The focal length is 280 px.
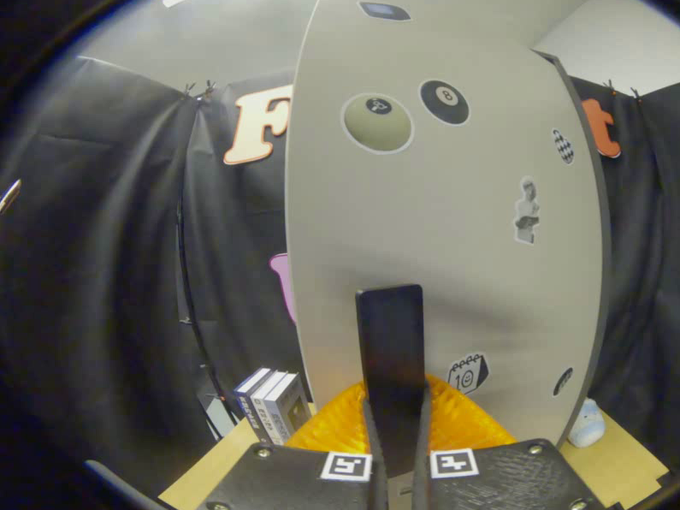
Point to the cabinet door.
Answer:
[448, 232]

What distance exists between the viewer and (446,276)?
0.435 ft

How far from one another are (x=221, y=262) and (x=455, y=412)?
2.305 ft

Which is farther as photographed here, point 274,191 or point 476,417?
point 274,191

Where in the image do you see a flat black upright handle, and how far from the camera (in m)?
(391, 344), 0.113 m

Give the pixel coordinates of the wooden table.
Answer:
(620, 468)

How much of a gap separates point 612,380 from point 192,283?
1.47m

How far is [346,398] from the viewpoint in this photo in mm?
111

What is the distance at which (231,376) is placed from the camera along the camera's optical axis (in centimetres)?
74.3

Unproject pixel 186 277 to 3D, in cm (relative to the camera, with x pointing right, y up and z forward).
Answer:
(-47.7, -6.9, 76.3)

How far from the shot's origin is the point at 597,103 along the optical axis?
499 mm

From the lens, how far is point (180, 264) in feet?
2.48

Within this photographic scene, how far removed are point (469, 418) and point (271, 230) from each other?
24.71 inches

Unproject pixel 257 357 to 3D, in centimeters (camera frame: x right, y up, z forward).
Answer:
(-23.8, -30.9, 69.9)

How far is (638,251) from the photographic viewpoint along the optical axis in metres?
0.51

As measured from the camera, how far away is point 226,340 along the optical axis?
72.2cm

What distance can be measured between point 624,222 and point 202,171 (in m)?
1.27

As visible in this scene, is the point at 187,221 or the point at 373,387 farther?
the point at 187,221

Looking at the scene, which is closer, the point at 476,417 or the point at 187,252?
the point at 476,417

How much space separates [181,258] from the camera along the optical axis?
0.75m
